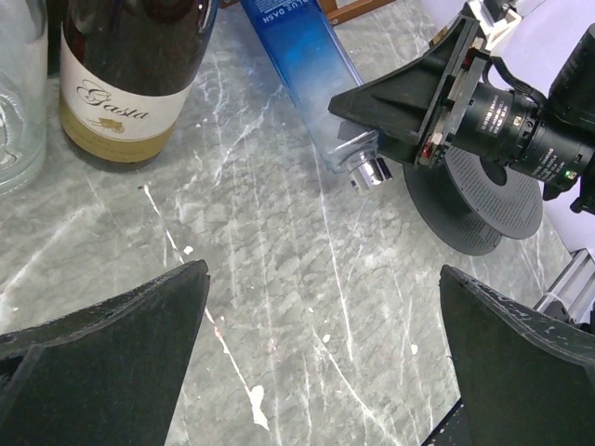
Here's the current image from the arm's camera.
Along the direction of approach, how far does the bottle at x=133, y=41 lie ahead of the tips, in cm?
12.2
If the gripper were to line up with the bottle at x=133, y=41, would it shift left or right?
left
